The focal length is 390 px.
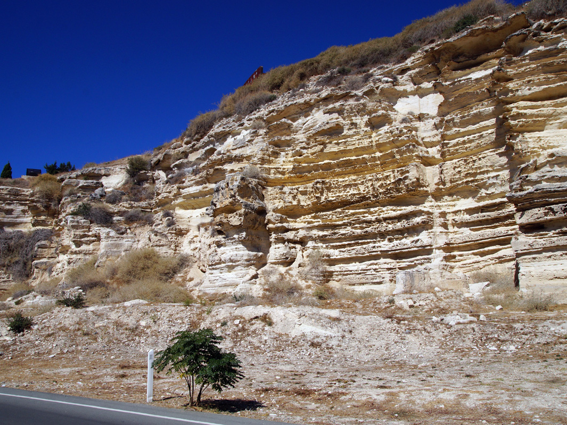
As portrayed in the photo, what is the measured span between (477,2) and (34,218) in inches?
1051

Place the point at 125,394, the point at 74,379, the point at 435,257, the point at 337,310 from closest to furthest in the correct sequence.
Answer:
the point at 125,394 < the point at 74,379 < the point at 337,310 < the point at 435,257

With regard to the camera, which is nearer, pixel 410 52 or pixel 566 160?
pixel 566 160

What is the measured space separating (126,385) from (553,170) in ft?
38.8

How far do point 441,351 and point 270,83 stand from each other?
19006 millimetres

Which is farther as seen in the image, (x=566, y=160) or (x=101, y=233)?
(x=101, y=233)

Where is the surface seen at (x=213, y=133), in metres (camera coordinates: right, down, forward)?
(-3.68, -4.15, 20.27)

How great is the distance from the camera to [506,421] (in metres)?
4.53

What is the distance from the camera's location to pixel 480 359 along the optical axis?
25.0 feet

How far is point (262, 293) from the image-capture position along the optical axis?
541 inches

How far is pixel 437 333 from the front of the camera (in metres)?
9.06

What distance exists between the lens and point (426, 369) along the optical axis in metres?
7.35

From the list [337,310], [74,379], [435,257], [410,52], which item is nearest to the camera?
[74,379]

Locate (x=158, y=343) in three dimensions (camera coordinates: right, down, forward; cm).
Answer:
(-357, 375, 1096)

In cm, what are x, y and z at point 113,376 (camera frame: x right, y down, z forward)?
(-360, 349, 813)

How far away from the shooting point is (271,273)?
1476 cm

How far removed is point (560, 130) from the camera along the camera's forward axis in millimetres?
11840

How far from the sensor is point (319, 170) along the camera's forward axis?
15971 mm

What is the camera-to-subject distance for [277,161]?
17013 mm

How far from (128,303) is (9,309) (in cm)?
502

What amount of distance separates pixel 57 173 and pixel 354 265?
27.8 m

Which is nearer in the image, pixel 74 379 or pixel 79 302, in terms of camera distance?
pixel 74 379

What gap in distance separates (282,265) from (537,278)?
331 inches
